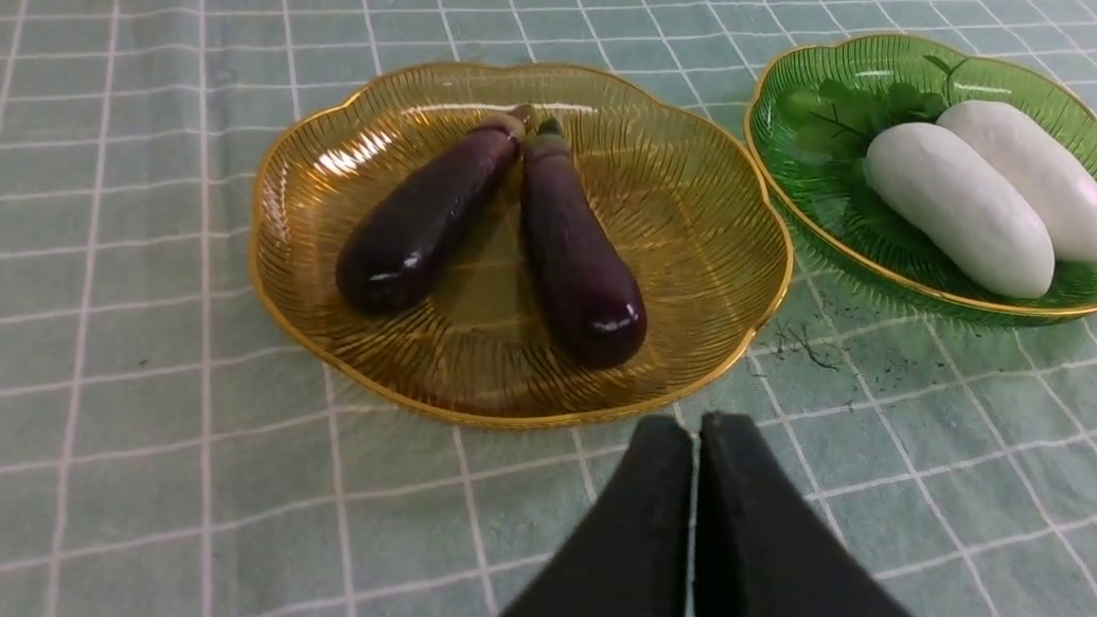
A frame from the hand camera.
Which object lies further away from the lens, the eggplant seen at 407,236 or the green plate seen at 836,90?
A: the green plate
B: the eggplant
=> A: the green plate
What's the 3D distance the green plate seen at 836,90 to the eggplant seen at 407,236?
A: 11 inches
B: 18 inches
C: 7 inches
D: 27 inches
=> A: 11 inches
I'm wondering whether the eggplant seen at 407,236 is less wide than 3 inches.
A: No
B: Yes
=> B: Yes
